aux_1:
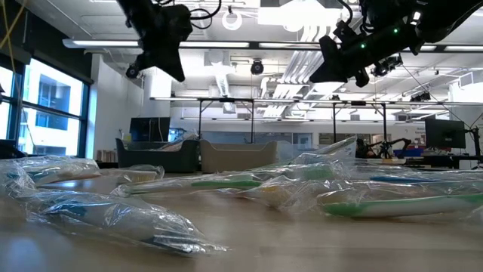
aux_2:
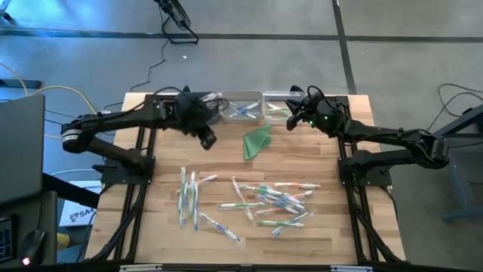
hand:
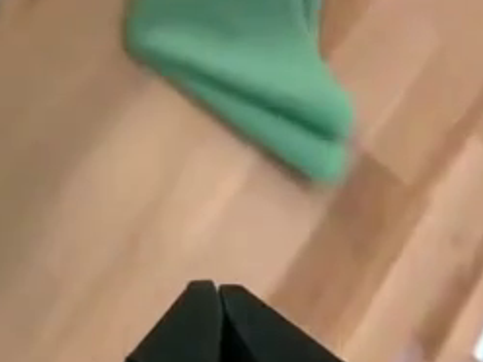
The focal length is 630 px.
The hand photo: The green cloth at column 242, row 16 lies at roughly 32.7 cm from the camera.
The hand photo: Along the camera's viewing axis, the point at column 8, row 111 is 29.2 cm out.
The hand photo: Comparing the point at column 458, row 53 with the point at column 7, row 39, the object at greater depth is the point at column 458, row 53.
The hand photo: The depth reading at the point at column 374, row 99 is 35.3 cm.
